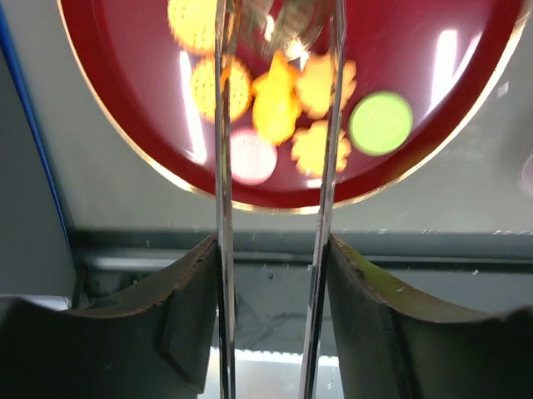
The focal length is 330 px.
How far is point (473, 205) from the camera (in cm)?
26.7
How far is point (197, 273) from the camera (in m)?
0.103
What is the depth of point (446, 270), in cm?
29.7
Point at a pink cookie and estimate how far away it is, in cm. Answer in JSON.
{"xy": [254, 157], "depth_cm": 26.6}
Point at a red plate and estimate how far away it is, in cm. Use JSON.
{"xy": [434, 51], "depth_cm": 22.2}
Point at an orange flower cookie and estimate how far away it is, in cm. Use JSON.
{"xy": [308, 153], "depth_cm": 25.2}
